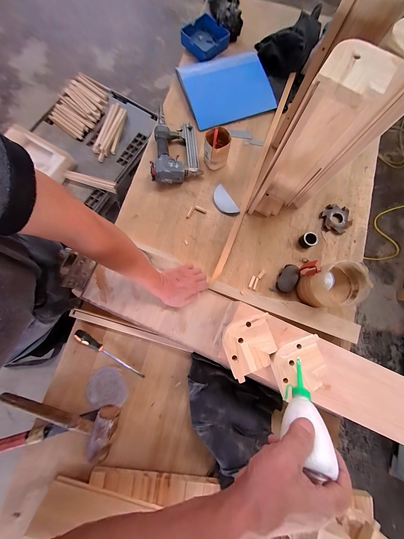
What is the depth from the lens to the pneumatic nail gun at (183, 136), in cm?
64.2
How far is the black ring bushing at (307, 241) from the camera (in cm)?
60.9
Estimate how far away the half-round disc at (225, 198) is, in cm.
63.6
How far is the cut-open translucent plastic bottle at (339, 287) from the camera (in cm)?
52.1
